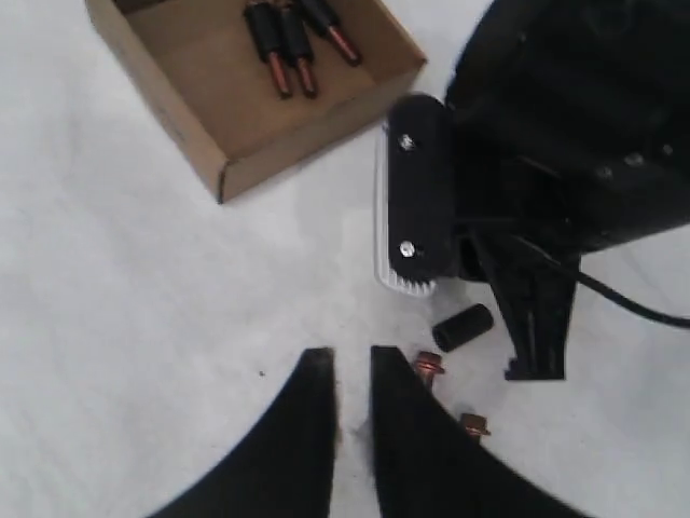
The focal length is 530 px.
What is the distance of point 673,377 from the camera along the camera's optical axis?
0.36 meters

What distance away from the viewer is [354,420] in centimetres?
29.7

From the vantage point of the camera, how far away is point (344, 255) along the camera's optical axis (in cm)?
32.7

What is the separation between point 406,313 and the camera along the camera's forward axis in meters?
0.33

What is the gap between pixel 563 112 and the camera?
6.04 inches

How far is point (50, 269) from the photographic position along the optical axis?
0.28m

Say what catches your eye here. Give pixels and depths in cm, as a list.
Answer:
- loose short black cylindrical sleeve (464, 326): 32.4 cm

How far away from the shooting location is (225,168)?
0.948 feet

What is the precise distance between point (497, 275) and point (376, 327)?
0.12 m

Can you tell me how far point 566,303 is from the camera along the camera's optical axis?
8.62 inches

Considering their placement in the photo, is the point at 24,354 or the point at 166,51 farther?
the point at 166,51

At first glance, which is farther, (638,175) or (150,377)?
(150,377)

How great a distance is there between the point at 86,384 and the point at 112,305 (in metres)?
0.04

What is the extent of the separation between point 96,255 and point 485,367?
234 millimetres

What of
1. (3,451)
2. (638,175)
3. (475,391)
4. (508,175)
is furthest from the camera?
(475,391)

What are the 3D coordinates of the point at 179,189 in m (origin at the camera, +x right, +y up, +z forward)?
(-0.099, 0.028, 0.316)

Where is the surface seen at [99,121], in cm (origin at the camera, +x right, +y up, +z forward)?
(-14.6, 6.8, 31.9)

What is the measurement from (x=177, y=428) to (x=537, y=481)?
0.20 meters
